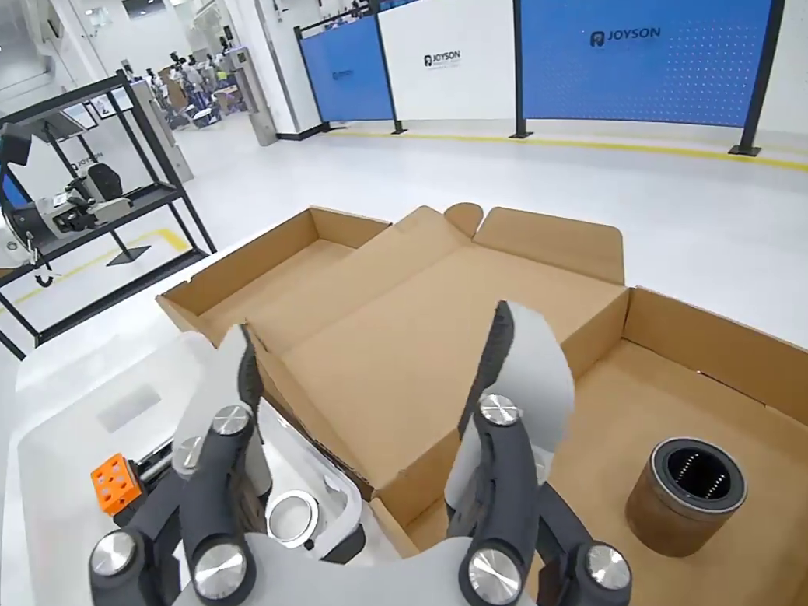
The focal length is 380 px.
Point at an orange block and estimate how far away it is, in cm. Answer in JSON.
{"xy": [110, 485], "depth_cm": 34.2}
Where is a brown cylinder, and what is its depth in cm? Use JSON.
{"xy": [687, 497], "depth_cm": 20.4}
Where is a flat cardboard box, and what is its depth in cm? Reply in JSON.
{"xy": [751, 384], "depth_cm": 29.9}
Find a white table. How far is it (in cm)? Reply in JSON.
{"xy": [52, 382], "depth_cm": 59.0}
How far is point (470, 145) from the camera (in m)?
2.851
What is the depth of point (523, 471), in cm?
7.7
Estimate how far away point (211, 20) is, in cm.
443.4
